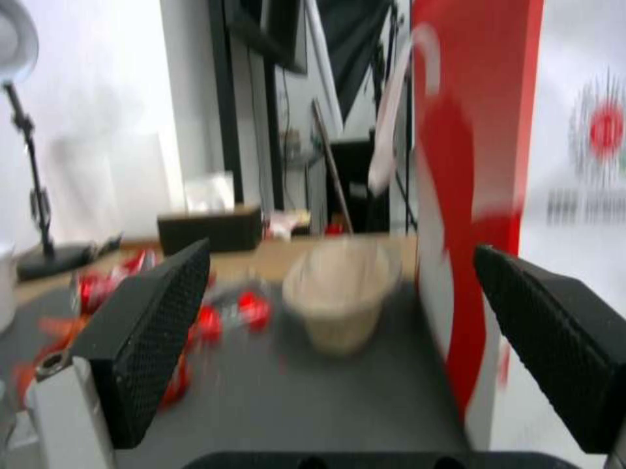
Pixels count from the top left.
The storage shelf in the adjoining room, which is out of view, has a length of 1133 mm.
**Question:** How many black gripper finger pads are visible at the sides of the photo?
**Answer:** There are two black gripper finger pads.

**Question:** What is the true 3D distance from the red-and-white takeout bag located at column 476, row 163 to the surface at column 588, row 243? [centimetres] Number only.
**Answer:** 7

**Question:** What's the distance between the surface at column 504, row 313 and the surface at column 205, row 322? [centimetres] Number only.
**Answer:** 39

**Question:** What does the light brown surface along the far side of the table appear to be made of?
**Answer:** Wood

**Question:** Which has more distance from the camera: the surface at column 504, row 313 or the surface at column 448, row 70?
**Answer:** surface at column 448, row 70

**Question:** Is the surface at column 205, row 322 nearer the camera than the red-and-white takeout bag located at column 476, row 163, or is it the reverse?
**Answer:** red-and-white takeout bag located at column 476, row 163

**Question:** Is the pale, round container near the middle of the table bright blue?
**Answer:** No, it is not.

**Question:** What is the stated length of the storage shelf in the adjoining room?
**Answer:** 1133 mm

